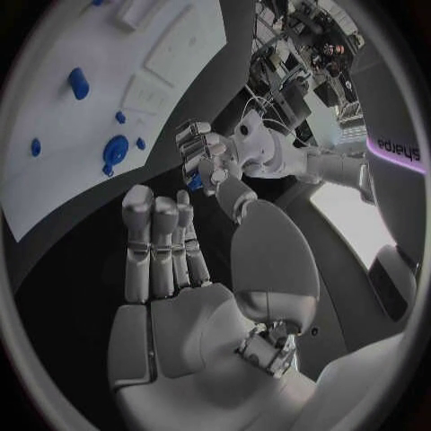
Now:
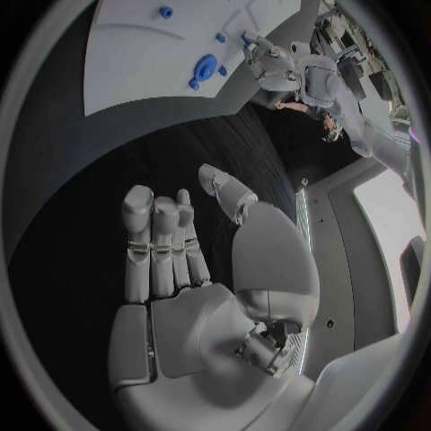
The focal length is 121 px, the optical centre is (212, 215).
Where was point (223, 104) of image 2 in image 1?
[158, 164]
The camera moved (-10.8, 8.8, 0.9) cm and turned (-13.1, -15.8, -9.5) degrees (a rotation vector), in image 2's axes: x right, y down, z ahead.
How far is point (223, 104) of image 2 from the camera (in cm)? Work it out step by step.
In image 1: (158, 164)
Lens distortion: too large to triangulate
Depth ≈ 45.2 cm
